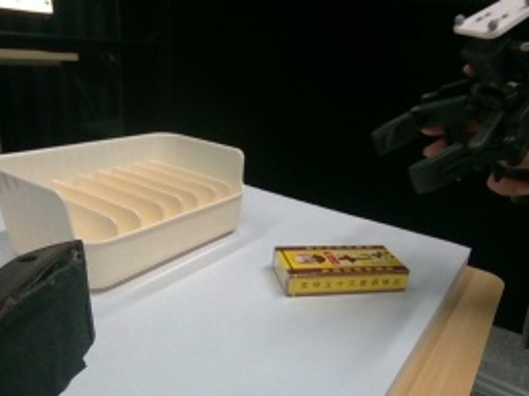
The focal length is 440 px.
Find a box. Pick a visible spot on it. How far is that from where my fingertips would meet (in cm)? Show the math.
Where the fingertips would meet: at (304, 273), depth ~ 11.4 cm
Box: at (318, 269), depth ~ 40.9 cm
Ahead = object depth - fingertip depth = 40.9 - 11.4 = 29.5 cm
Right of the fingertips ~ 3.8 cm
Down from the fingertips ~ 1.5 cm
Total distance = sqrt(ahead**2 + right**2 + down**2) = sqrt(29.5**2 + 3.8**2 + 1.5**2) = 29.8 cm
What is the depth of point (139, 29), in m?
1.59
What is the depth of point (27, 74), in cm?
218.2
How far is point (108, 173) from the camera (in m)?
0.48
